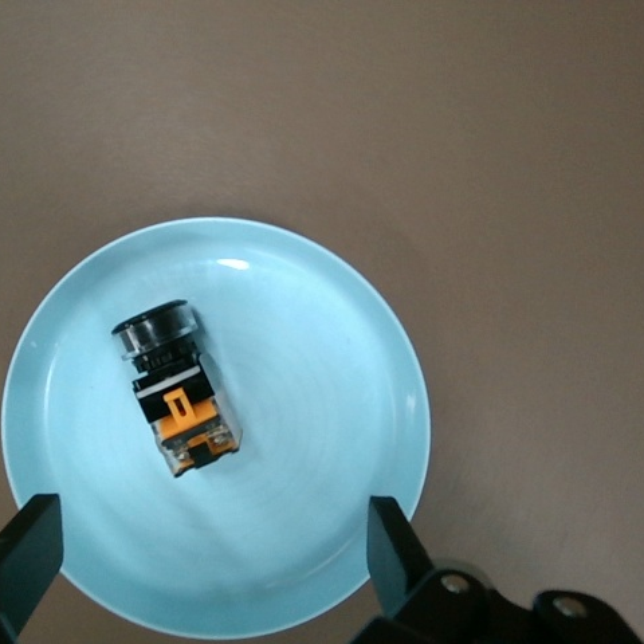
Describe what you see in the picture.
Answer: A black and orange push-button switch lies on a light blue plate on a plain brown surface, with black gripper fingers at the bottom of the view.
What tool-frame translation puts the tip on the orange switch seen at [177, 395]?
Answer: Left by 0.7 in, up by 1.2 in, forward by 1.8 in.
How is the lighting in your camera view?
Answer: The lighting is soft and a bit dim, with a small bright reflection on the plate.
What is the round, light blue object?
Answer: A plate.
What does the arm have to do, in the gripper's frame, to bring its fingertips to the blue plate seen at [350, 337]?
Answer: Right by 2.2 in, up by 2.0 in, forward by 2.9 in.
